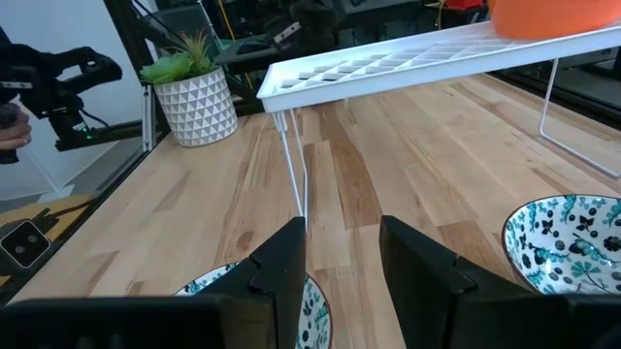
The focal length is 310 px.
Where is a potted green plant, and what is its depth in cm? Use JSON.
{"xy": [184, 76], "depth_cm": 58.1}
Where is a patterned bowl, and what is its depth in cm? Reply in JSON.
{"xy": [561, 231], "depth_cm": 23.3}
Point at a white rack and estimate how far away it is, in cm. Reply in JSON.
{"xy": [365, 62], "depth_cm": 32.5}
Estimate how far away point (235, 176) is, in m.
0.48
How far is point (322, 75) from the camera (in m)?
0.31
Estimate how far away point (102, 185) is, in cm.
52.9
